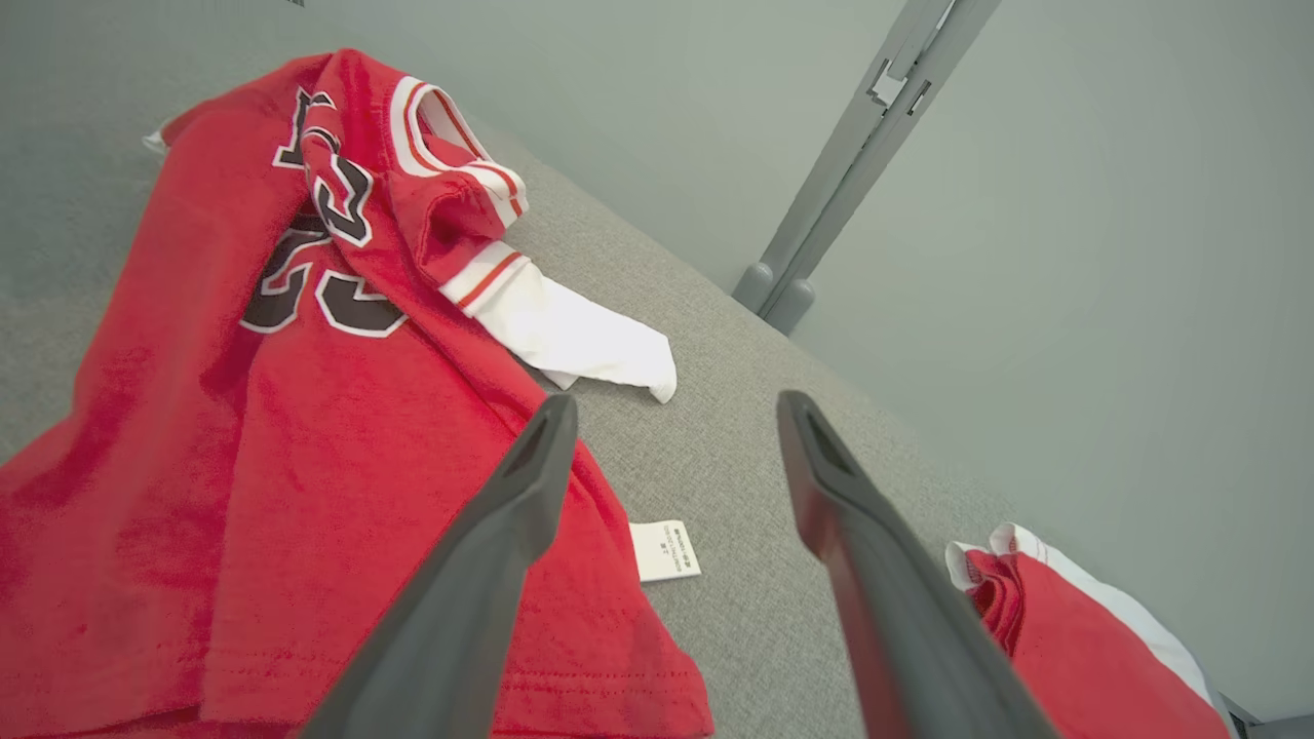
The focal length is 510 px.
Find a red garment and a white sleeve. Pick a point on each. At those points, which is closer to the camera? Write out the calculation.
Red garment: pixel (271, 453), depth ≈ 15.9 cm
White sleeve: pixel (572, 337), depth ≈ 25.0 cm
Depths: 15.9 < 25.0
Closer: red garment
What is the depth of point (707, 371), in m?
0.298
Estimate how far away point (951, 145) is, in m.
0.500
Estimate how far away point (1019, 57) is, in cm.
43.9
